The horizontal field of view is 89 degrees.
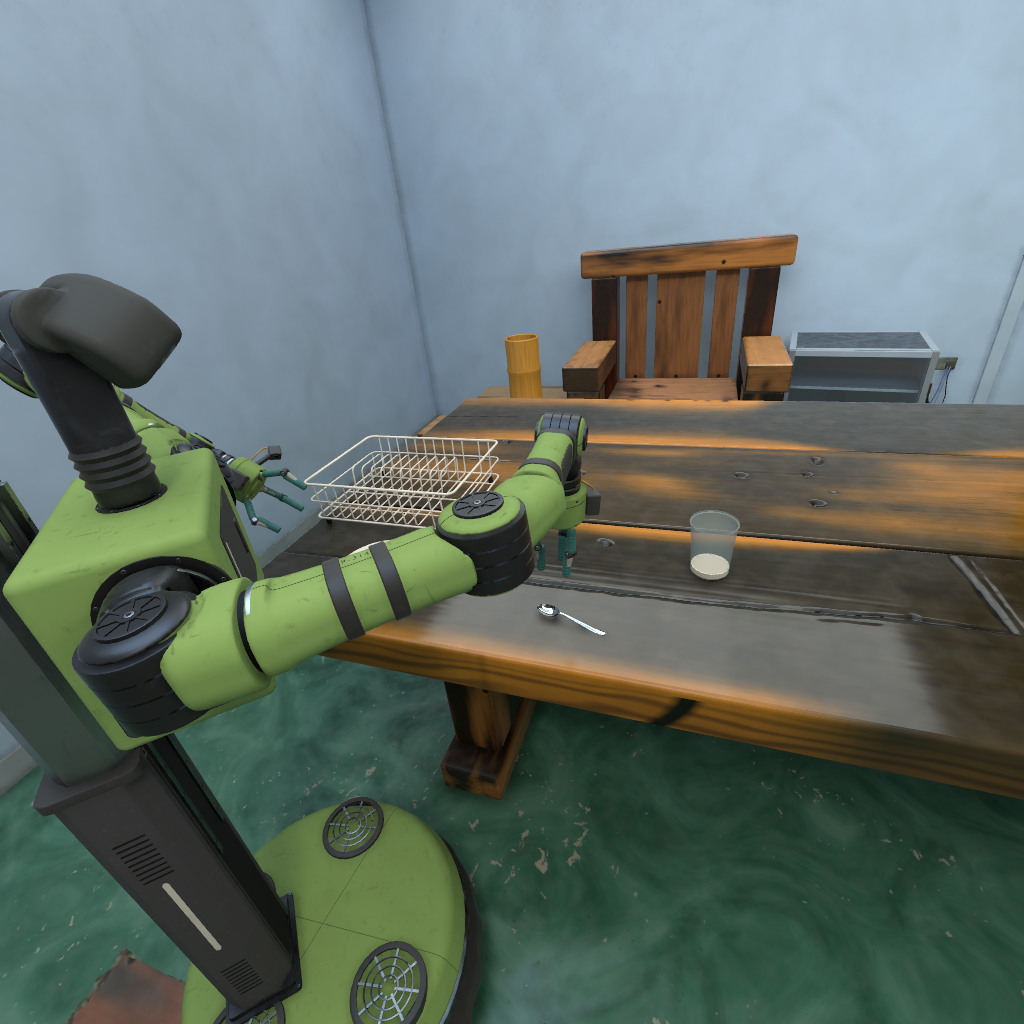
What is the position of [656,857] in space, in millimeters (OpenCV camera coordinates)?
(358, 857, 1284)

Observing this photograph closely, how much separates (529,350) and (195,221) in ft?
5.141

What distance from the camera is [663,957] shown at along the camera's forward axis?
1.113 meters

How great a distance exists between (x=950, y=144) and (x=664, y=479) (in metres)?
2.604

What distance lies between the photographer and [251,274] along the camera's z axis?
7.742ft

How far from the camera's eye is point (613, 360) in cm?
308.8

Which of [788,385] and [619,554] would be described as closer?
[619,554]

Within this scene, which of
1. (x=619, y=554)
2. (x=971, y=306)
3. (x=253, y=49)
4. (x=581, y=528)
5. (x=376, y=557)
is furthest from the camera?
(x=971, y=306)

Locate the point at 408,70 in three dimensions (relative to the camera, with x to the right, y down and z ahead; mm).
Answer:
(-605, -2581, 3025)

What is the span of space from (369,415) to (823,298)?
2761mm

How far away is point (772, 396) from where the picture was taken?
246.8cm

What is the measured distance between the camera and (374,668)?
1.933 metres

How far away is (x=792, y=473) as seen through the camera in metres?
1.347

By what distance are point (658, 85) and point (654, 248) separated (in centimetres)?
79.7

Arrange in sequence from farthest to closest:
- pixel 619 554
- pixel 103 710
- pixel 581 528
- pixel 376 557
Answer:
pixel 581 528
pixel 619 554
pixel 103 710
pixel 376 557

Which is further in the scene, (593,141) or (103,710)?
(593,141)

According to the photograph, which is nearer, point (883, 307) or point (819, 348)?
point (819, 348)

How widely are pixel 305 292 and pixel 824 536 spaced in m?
2.636

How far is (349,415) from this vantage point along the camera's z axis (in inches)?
122.17

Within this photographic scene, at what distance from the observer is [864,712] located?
72.6 centimetres

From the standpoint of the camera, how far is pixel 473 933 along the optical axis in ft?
3.523

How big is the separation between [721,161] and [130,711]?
3.432 metres

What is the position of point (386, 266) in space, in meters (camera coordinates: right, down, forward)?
(-0.810, -1.584, 3.339)
